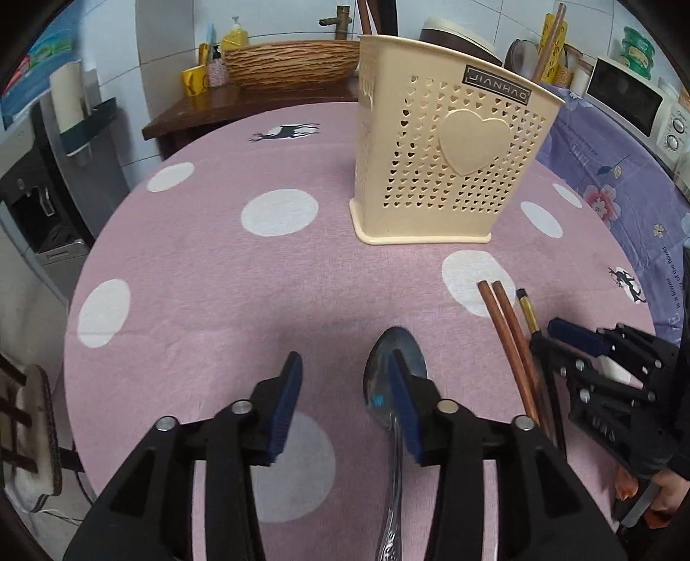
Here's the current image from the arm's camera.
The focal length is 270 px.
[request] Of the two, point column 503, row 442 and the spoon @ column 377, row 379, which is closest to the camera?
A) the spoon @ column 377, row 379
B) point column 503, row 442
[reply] B
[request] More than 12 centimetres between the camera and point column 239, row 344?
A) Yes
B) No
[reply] A
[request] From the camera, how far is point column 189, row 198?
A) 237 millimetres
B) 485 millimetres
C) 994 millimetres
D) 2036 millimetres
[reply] A
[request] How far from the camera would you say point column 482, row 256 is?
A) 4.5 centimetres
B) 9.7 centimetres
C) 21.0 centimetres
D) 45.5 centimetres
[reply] C
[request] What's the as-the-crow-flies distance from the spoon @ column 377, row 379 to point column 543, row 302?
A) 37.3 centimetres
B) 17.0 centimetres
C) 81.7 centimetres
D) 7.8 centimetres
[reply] B
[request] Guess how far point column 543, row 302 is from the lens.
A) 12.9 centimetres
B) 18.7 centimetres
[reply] B
